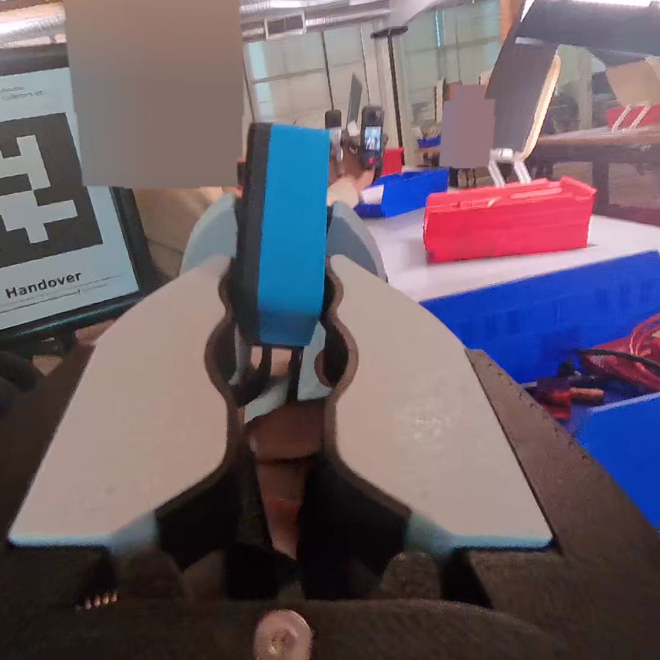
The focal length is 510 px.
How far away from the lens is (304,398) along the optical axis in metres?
0.204

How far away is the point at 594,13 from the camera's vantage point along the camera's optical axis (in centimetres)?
79.5

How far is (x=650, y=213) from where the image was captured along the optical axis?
292.6 cm

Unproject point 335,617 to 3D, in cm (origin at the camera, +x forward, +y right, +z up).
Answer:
(5.5, 0.0, -2.9)

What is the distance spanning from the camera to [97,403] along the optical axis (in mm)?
79

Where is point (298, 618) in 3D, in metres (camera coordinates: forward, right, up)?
(0.054, -0.004, -0.029)

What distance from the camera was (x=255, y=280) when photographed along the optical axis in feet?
0.380

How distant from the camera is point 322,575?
18.2cm

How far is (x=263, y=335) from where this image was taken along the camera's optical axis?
0.408 feet

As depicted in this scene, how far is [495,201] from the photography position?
3.694ft

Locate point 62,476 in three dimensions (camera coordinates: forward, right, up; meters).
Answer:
(0.068, -0.038, -0.020)

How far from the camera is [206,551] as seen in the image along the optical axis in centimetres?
7.7
